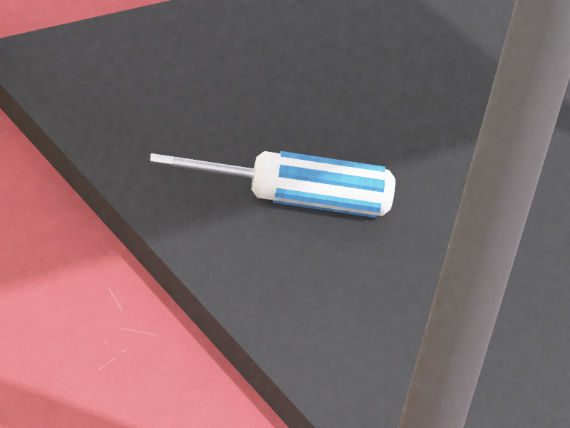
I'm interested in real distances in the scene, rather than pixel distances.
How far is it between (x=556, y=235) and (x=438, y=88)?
0.387 feet

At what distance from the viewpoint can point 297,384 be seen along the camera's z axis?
761mm

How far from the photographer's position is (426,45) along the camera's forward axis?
0.98 metres

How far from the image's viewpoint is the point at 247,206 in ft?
2.78

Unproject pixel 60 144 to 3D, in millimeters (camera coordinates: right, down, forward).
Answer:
(-101, -31, 862)

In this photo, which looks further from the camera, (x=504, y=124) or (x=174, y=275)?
(x=174, y=275)

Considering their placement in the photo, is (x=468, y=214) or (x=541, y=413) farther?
(x=541, y=413)

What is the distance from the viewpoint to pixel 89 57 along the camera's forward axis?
921 millimetres

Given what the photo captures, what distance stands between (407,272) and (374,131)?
0.10 m

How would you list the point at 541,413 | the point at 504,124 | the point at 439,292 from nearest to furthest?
the point at 504,124, the point at 439,292, the point at 541,413

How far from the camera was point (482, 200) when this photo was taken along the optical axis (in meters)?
0.61

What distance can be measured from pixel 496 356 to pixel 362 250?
0.08 meters

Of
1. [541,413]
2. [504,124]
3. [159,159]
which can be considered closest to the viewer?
[504,124]

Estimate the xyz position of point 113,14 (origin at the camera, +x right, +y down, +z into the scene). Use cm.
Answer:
(-8.5, -9.9, 95.5)

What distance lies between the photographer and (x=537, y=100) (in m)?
0.58

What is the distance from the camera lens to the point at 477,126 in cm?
92.9

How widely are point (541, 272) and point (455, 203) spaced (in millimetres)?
55

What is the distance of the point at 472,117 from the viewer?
3.066 ft

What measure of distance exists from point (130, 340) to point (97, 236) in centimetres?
6.8

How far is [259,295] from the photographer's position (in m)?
0.80

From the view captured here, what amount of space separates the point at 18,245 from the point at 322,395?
6.08 inches

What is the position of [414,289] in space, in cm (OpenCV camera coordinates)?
(5.5, 3.2, 82.1)

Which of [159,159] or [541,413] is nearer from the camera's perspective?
[541,413]
